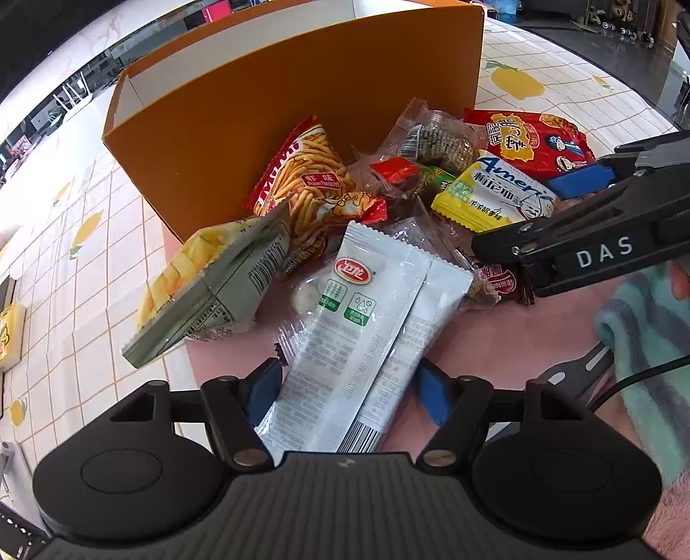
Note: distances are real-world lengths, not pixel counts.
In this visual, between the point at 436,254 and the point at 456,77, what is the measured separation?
0.178m

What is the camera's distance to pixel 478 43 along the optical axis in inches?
7.69

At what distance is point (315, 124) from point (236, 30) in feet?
0.736

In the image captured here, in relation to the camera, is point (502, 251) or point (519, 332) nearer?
point (502, 251)

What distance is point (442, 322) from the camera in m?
0.140

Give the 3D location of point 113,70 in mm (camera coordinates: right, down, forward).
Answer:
(-1222, -1137, 1048)

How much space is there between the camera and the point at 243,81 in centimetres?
14.8

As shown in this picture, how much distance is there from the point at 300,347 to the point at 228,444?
3.19 inches

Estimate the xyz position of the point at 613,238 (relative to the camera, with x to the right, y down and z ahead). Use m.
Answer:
(0.097, -0.018, 0.086)

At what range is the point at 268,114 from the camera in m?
0.174

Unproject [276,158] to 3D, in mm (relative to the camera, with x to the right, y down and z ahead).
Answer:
(-44, -81, 188)

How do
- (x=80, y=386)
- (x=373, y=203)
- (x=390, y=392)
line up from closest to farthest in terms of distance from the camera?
1. (x=390, y=392)
2. (x=373, y=203)
3. (x=80, y=386)

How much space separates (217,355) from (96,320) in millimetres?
134

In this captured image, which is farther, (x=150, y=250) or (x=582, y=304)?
(x=150, y=250)

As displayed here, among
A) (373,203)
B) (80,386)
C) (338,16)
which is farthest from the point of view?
(338,16)

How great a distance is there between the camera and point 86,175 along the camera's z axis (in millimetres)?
339

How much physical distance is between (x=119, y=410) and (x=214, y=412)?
1.13 inches

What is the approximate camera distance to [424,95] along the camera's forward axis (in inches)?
8.68

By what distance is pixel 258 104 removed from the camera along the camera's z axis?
0.166 m

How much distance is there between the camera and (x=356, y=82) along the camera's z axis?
185mm

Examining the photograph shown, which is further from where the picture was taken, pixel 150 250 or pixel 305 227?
pixel 150 250

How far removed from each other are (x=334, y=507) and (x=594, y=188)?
224 mm

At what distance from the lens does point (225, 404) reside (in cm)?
8.1
